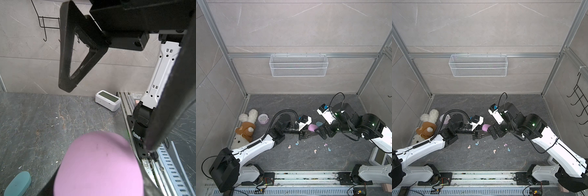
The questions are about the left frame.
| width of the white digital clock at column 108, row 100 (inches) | 3.2 |
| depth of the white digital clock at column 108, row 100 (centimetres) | 57.3 |
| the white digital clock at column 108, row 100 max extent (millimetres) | 146 |
